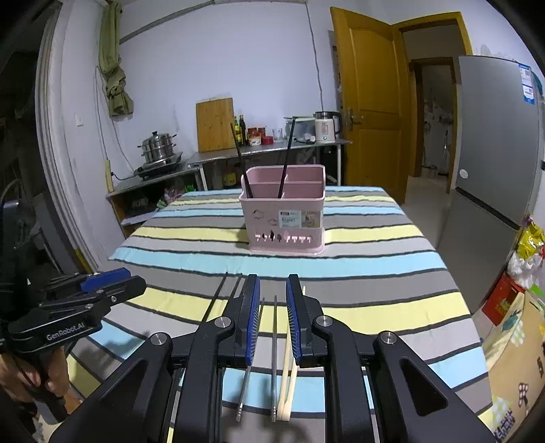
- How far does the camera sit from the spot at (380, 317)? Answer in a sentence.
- Looking through the camera, the spot at (380, 317) is about 0.235 meters away.
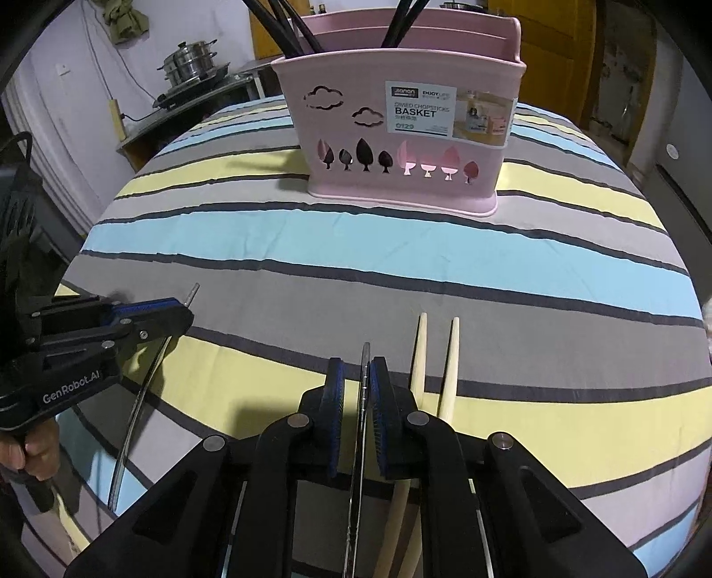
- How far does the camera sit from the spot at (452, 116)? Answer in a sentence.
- Looking through the camera, the spot at (452, 116) is about 0.119 meters away.
